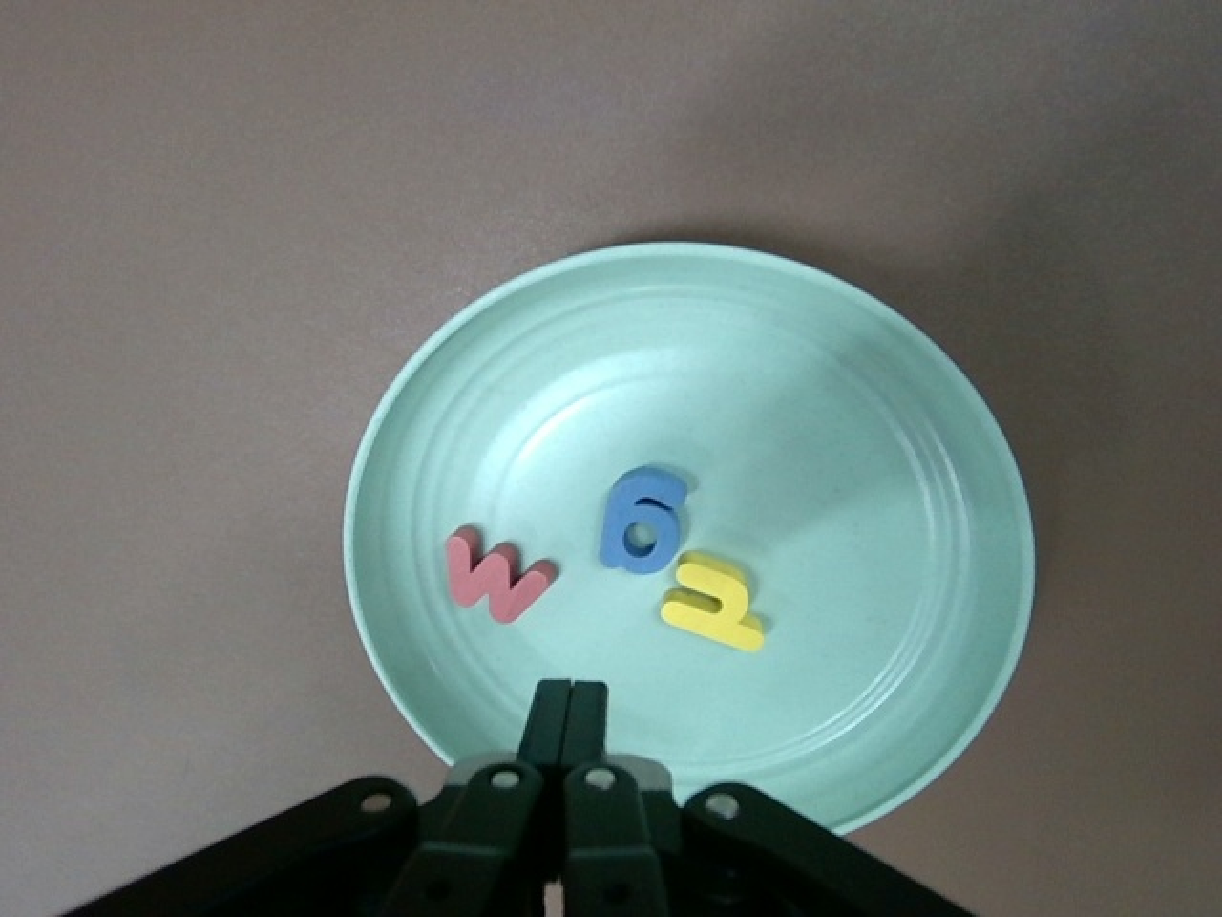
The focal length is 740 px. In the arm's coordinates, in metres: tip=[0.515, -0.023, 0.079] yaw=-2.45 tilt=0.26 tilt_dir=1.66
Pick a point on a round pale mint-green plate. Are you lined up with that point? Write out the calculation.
Round pale mint-green plate: at (846, 467)
Spot straight below the gripper: (622, 581)
Error right in the image ≈ 0.067 m
Error up in the image ≈ 0.042 m
Image right, in the arm's axes = (cos(yaw), sin(yaw)) = (cos(-2.45), sin(-2.45)) = (-0.770, -0.638)
Image up, in the arm's axes = (-sin(yaw), cos(yaw)) = (0.638, -0.770)
Move = error right * image right + error up * image up = 0.067 * (-0.770, -0.638) + 0.042 * (0.638, -0.770) = (-0.025, -0.075) m
New position = tip + move = (0.515, -0.023) + (-0.025, -0.075) = (0.490, -0.098) m
Length of the move = sqrt((-0.025)^2 + (-0.075)^2) = 0.079 m
Lined up (within 0.02 m)? 0.079 >= 0.02, so no
